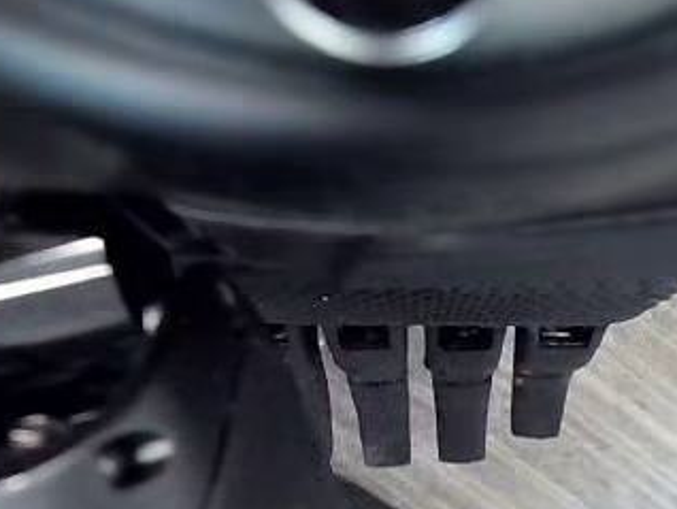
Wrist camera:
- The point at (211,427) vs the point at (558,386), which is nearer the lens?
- the point at (211,427)
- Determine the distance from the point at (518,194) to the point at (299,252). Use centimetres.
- 2.4 centimetres
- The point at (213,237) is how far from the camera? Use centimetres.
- 6.8 centimetres
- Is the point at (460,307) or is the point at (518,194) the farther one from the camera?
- the point at (460,307)
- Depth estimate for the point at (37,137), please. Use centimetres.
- 6.0 centimetres
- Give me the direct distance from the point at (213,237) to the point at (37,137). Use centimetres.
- 1.6 centimetres
